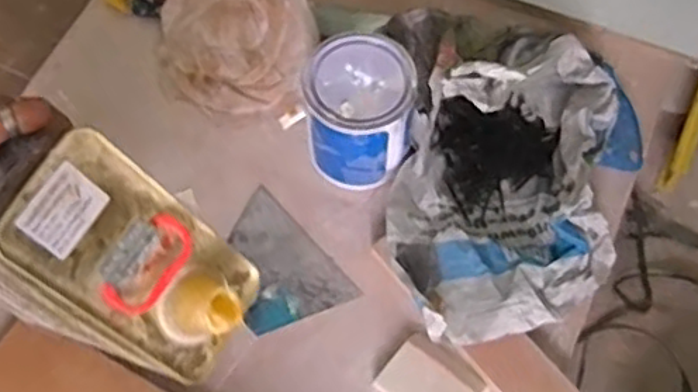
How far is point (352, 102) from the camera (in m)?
0.706
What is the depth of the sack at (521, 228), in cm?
72.3
